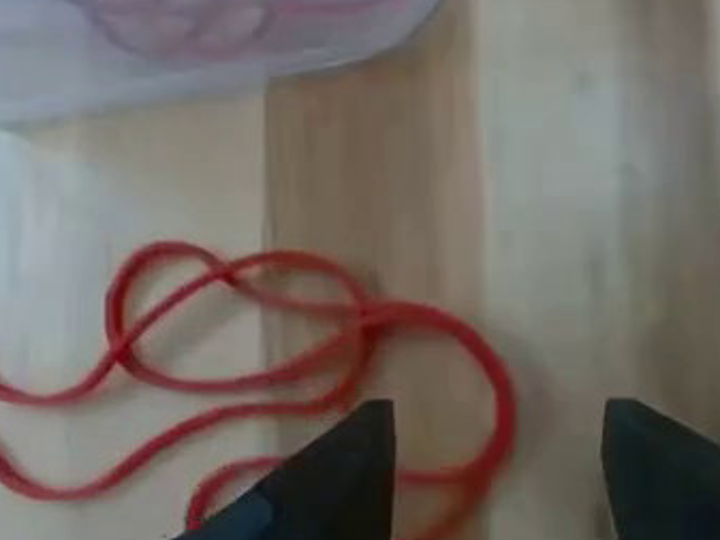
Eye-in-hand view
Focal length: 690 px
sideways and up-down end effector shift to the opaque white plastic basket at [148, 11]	Left by 7.4 centimeters; up by 6.6 centimeters.
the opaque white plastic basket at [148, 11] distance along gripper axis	6.3 centimeters.
